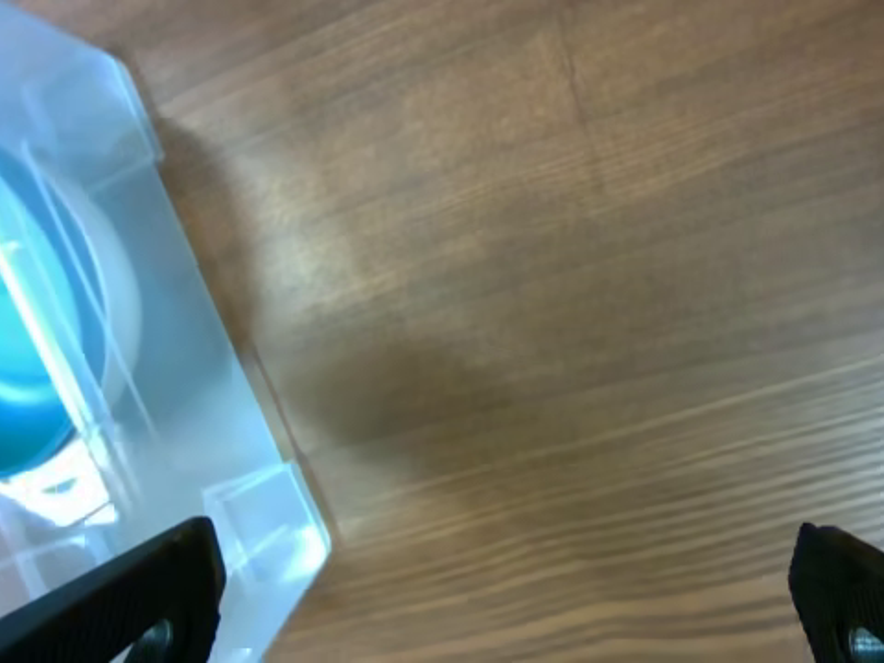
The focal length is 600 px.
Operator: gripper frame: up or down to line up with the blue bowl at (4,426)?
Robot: down
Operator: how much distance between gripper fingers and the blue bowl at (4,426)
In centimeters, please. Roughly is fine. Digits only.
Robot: 43
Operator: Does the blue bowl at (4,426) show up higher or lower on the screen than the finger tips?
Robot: higher
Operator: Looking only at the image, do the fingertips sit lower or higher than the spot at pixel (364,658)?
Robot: higher
